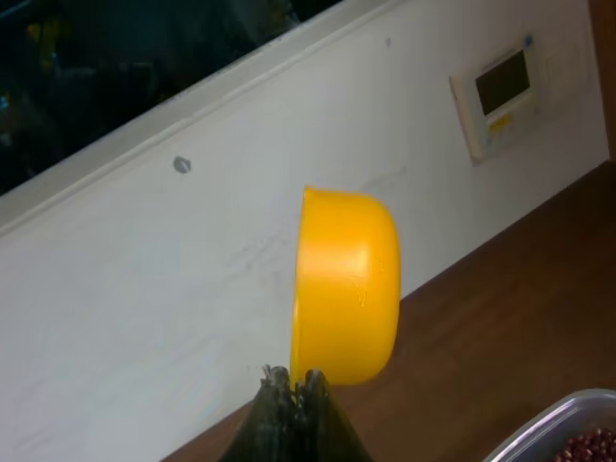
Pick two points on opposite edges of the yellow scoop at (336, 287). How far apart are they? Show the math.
Actual size ~ 2.8 cm
Edge pixels: (295, 285), (398, 291)
Size in pixels = sqrt((398 - 295)**2 + (291 - 285)**2) = 103 px
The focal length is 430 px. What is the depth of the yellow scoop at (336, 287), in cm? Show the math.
Distance from the camera = focal length * actual size / size in pixels = 430 * 2.8 / 103 = 11.7 cm
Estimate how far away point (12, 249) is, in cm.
44.1
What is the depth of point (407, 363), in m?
0.538
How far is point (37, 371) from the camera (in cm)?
48.8
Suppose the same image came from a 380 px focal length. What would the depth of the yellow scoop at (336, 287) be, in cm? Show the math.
Distance from the camera = focal length * actual size / size in pixels = 380 * 2.8 / 103 = 10.3 cm
